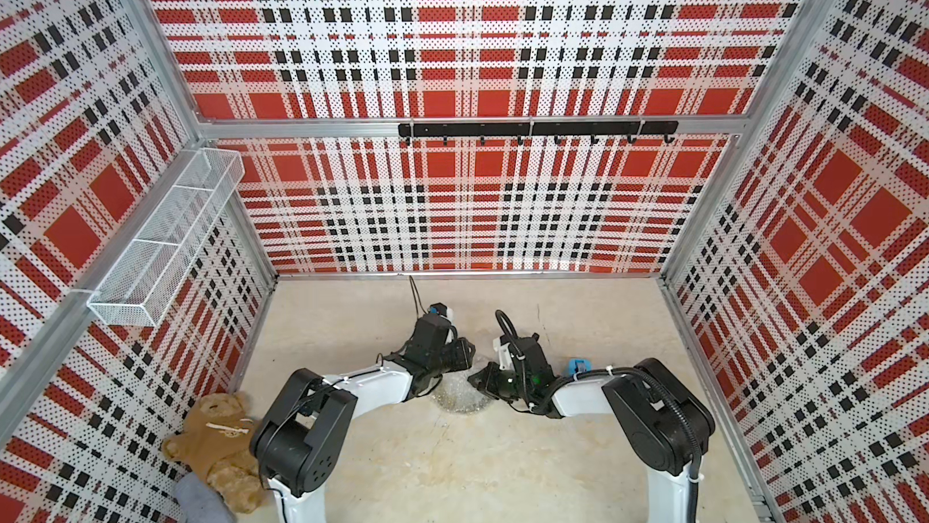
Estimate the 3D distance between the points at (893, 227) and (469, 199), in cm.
79.2
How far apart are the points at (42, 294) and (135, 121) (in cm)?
36.5
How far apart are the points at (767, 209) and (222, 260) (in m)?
1.247
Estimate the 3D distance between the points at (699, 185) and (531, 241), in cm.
43.9
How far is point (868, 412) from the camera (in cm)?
68.1
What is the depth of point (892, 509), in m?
0.648
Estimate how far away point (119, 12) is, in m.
0.729
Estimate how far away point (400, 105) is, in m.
0.894
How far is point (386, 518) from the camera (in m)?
0.821
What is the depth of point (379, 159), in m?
1.001
